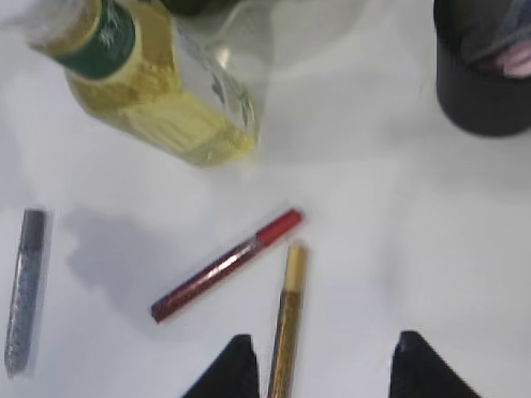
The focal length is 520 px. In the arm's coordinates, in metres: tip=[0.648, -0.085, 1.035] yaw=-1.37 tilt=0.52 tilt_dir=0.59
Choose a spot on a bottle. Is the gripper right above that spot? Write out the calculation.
Bottle: pixel (151, 91)
Where the gripper would land: (389, 293)
Error right in the image ≈ -0.112 m
Error up in the image ≈ 0.107 m
Image right, in the arm's axes = (cos(yaw), sin(yaw)) = (cos(-1.37), sin(-1.37)) = (0.199, -0.980)
Image up, in the arm's axes = (-sin(yaw), cos(yaw)) = (0.980, 0.199)
Move = error right × image right + error up × image up = -0.112 × (0.199, -0.980) + 0.107 × (0.980, 0.199) = (0.083, 0.131) m
Target = tip + move = (0.648, -0.085) + (0.083, 0.131) = (0.731, 0.046) m
Distance to move = √(0.083² + 0.131²) = 0.155 m
Lined up (within 0.02 m)? 0.155 ≥ 0.02, so no
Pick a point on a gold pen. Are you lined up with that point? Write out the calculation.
Gold pen: pixel (285, 332)
Where the gripper would land: (389, 293)
Error right in the image ≈ -0.069 m
Error up in the image ≈ -0.026 m
Image right, in the arm's axes = (cos(yaw), sin(yaw)) = (cos(-1.37), sin(-1.37)) = (0.199, -0.980)
Image up, in the arm's axes = (-sin(yaw), cos(yaw)) = (0.980, 0.199)
Move = error right × image right + error up × image up = -0.069 × (0.199, -0.980) + (-0.026) × (0.980, 0.199) = (-0.039, 0.062) m
Target = tip + move = (0.648, -0.085) + (-0.039, 0.062) = (0.609, -0.023) m
Distance to move = √((-0.039)² + 0.062²) = 0.073 m
Lined up (within 0.02 m)? 0.073 ≥ 0.02, so no
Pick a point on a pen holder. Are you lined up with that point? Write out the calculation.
Pen holder: pixel (514, 64)
Where the gripper would land: (389, 293)
Error right in the image ≈ 0.068 m
Error up in the image ≈ 0.117 m
Image right, in the arm's axes = (cos(yaw), sin(yaw)) = (cos(-1.37), sin(-1.37)) = (0.199, -0.980)
Image up, in the arm's axes = (-sin(yaw), cos(yaw)) = (0.980, 0.199)
Move = error right × image right + error up × image up = 0.068 × (0.199, -0.980) + 0.117 × (0.980, 0.199) = (0.128, -0.043) m
Target = tip + move = (0.648, -0.085) + (0.128, -0.043) = (0.776, -0.128) m
Distance to move = √(0.128² + (-0.043)²) = 0.135 m
Lined up (within 0.02 m)? 0.135 ≥ 0.02, so no
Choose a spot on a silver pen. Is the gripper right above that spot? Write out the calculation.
Silver pen: pixel (25, 289)
Where the gripper would land: (389, 293)
Error right in the image ≈ -0.278 m
Error up in the image ≈ 0.003 m
Image right, in the arm's axes = (cos(yaw), sin(yaw)) = (cos(-1.37), sin(-1.37)) = (0.199, -0.980)
Image up, in the arm's axes = (-sin(yaw), cos(yaw)) = (0.980, 0.199)
Move = error right × image right + error up × image up = -0.278 × (0.199, -0.980) + 0.003 × (0.980, 0.199) = (-0.052, 0.273) m
Target = tip + move = (0.648, -0.085) + (-0.052, 0.273) = (0.596, 0.188) m
Distance to move = √((-0.052)² + 0.273²) = 0.278 m
Lined up (within 0.02 m)? 0.278 ≥ 0.02, so no
